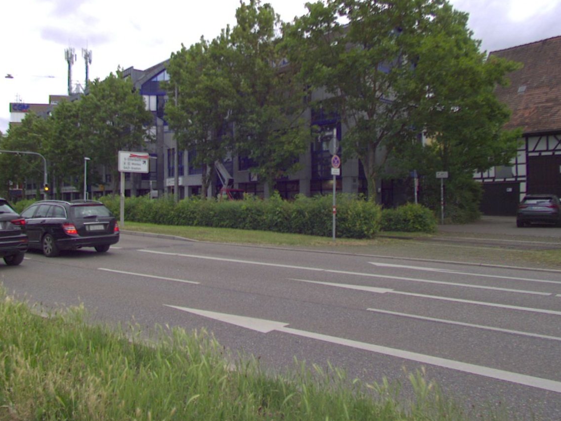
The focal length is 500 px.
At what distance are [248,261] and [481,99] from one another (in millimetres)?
13909

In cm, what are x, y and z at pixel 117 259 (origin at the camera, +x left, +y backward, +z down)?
(411, -1214, 121)

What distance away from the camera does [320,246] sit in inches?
644

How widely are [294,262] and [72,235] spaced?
5.49m

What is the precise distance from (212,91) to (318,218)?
13763 millimetres

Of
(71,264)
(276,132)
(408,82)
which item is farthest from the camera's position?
(276,132)

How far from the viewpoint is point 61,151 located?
5191cm

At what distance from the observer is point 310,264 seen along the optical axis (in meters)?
11.7

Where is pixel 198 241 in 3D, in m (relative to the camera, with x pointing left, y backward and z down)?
(2.92, -17.22, 1.07)

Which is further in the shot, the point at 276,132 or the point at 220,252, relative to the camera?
the point at 276,132

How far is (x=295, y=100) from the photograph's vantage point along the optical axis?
32.1 m

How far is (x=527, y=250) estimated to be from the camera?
16340 millimetres

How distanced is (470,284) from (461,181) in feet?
69.4

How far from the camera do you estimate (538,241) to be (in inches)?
785

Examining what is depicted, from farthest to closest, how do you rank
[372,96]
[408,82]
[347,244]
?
1. [372,96]
2. [408,82]
3. [347,244]

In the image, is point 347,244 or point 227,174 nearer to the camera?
point 347,244

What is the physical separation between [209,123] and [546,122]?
940 inches

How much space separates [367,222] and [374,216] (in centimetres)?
49

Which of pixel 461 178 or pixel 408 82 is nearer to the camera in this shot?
pixel 408 82

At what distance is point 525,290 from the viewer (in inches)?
338

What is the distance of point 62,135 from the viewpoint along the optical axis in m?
52.2

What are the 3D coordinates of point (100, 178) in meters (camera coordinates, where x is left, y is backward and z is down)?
(19.74, -52.49, -3.34)

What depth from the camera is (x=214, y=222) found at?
977 inches
